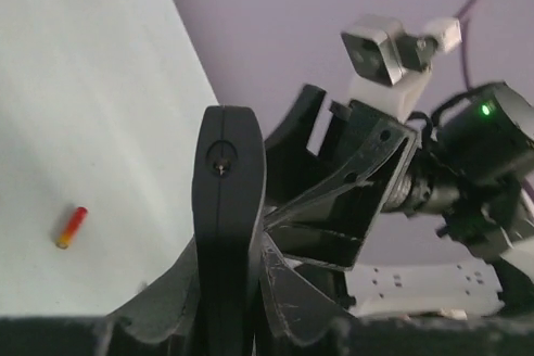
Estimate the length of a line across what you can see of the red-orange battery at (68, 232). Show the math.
Physical size ~ 4.2 cm
Opposite edges: (59, 248), (84, 208)
Size in pixels = sqrt((84 - 59)**2 + (248 - 208)**2) = 47 px
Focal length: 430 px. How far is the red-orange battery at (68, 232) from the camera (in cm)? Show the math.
Distance = focal length * physical size / size in pixels = 430 * 4.2 / 47 = 38.4 cm
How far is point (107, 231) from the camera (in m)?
0.41
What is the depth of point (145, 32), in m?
0.61
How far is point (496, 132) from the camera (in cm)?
28.7
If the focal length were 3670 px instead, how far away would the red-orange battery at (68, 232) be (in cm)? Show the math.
Distance = focal length * physical size / size in pixels = 3670 * 4.2 / 47 = 328.0 cm
